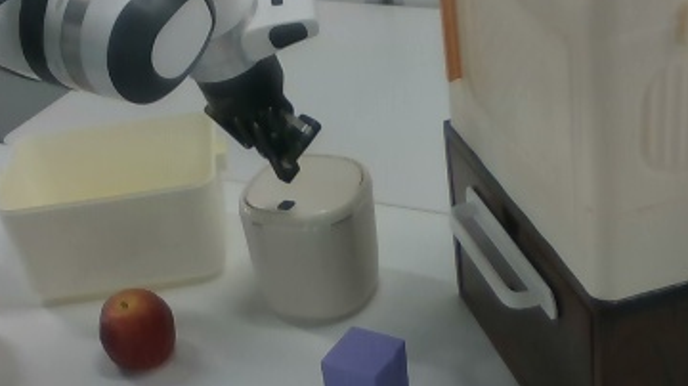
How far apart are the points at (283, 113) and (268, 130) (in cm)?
3.1
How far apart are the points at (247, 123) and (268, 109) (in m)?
0.046
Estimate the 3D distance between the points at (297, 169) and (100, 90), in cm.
29.7
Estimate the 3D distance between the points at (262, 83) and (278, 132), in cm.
6.7
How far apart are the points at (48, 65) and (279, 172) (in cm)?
30.3
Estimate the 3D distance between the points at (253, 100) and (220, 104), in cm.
2.9
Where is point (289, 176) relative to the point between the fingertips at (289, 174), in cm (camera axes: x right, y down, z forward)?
0.1, 0.3, -1.3
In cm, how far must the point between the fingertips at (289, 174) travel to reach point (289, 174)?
1.6
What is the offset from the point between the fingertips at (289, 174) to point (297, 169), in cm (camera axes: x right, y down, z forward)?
0.8, -0.5, -1.4
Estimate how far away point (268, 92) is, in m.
1.016
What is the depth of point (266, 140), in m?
1.071
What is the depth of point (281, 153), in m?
1.102
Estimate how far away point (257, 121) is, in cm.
105.1
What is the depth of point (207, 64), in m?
0.962
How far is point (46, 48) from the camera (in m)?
0.870
